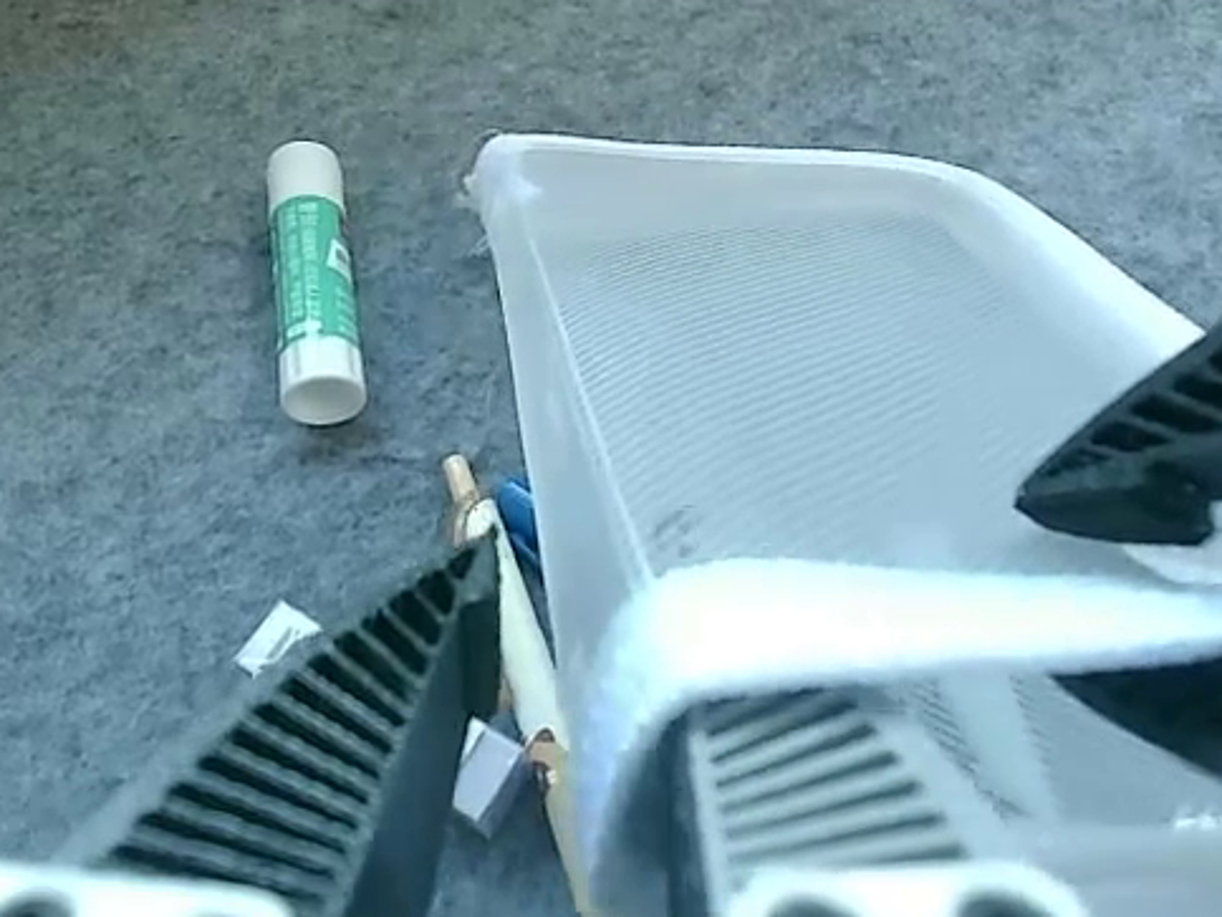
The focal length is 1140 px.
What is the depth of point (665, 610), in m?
0.107
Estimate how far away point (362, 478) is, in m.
0.263
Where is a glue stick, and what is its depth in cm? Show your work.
Pixel: (319, 375)
Edges: (275, 287), (351, 280)
Span in pixels = sqrt((351 - 275)**2 + (287 - 280)**2) = 76 px
Real span ~ 1.8 cm
Depth = focal length * real span / span in pixels = 1140 * 1.8 / 76 = 27.0 cm
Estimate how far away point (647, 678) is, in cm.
10.1
